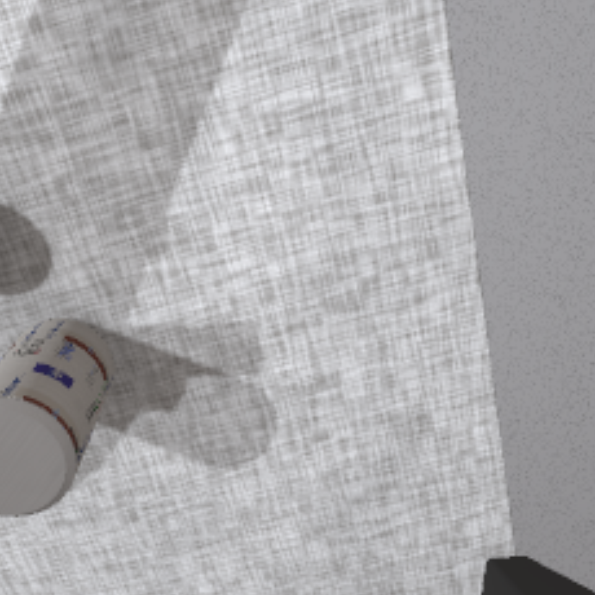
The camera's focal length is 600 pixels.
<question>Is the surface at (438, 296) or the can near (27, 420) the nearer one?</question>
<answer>The can near (27, 420).</answer>
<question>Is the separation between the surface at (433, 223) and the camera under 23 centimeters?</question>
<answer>No.</answer>
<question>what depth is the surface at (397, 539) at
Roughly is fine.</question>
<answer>About 45 centimeters.</answer>
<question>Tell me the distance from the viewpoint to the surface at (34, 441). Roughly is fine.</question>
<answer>About 26 centimeters.</answer>
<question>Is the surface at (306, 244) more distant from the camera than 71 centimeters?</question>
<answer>No.</answer>
